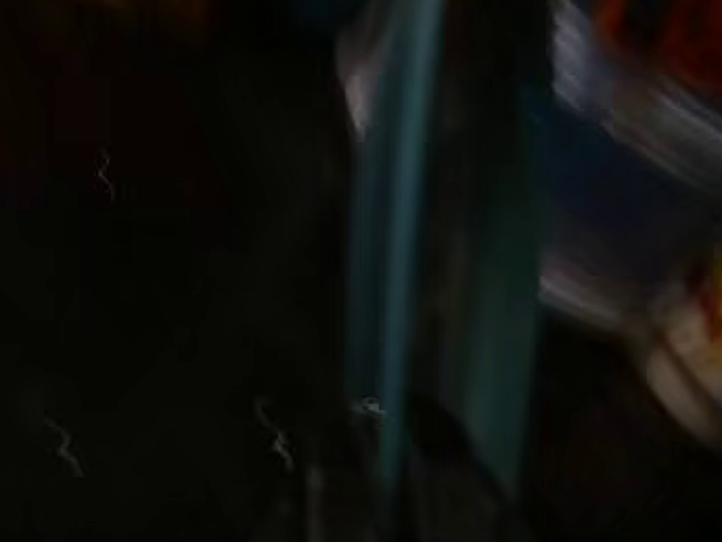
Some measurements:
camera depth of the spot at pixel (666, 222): 17 in.
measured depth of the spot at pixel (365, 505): 3 in.
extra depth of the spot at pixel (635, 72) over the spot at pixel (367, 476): 11 in.
